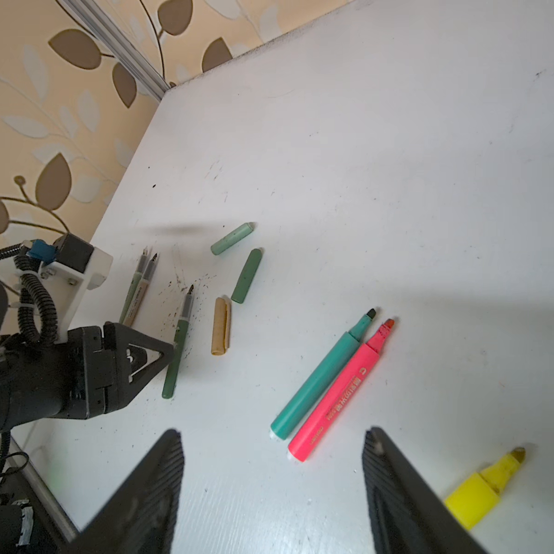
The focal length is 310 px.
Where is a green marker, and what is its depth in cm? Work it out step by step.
Position in the image: (303, 402)
Edges: (276, 436), (375, 311)
Span in pixels = √((375 − 276)² + (436 − 311)²) = 159 px
Physical span ≈ 12.0 cm
Distance = focal length × physical span ÷ span in pixels = 310 × 12.0 ÷ 159 = 23.4 cm
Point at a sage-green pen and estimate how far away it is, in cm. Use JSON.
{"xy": [189, 298], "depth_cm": 37.7}
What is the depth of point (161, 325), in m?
0.389
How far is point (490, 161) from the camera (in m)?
0.250
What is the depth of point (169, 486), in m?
0.086
